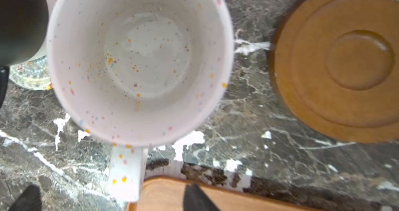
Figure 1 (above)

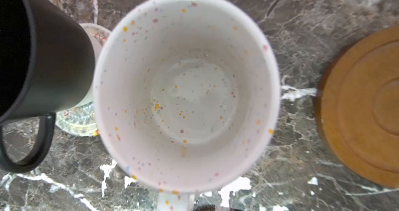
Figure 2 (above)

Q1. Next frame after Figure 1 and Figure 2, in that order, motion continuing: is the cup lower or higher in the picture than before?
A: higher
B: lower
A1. B: lower

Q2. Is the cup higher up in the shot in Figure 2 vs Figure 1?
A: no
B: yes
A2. A: no

